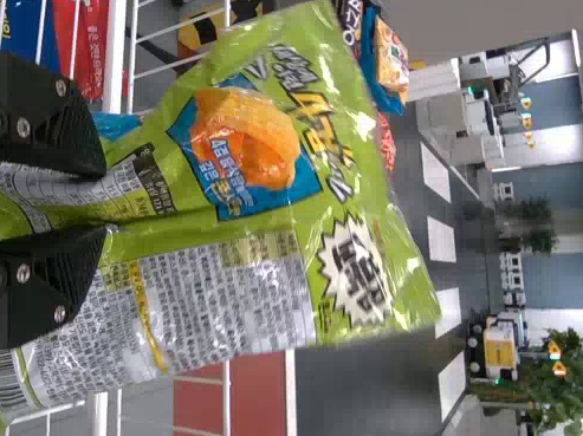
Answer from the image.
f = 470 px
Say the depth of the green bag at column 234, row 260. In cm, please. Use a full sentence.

The camera is separated from the green bag at column 234, row 260 by 15.6 centimetres.

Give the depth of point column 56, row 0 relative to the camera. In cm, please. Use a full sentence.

Relative to the camera, point column 56, row 0 sits at a depth of 29.7 centimetres.

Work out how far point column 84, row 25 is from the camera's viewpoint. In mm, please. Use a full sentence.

The z-distance from the camera to point column 84, row 25 is 309 millimetres.

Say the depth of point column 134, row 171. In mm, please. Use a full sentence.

The distance from the camera to point column 134, row 171 is 147 millimetres.

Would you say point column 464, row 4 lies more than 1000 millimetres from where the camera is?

Yes.

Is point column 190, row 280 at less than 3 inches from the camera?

No.

